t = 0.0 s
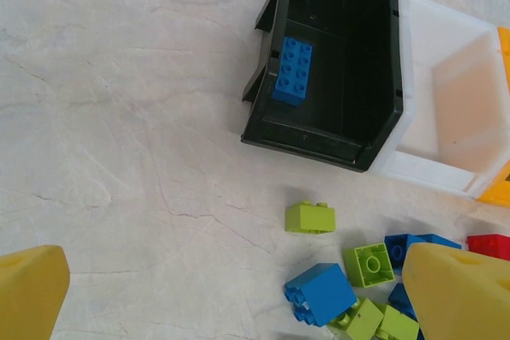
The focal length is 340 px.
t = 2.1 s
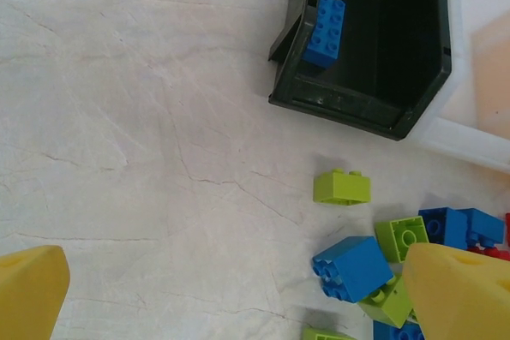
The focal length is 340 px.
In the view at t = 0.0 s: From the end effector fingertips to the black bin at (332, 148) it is 22.0 centimeters.
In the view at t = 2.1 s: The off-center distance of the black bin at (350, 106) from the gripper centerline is 9.2 centimeters right.
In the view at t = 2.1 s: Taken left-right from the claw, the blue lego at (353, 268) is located 8.4 centimeters right.
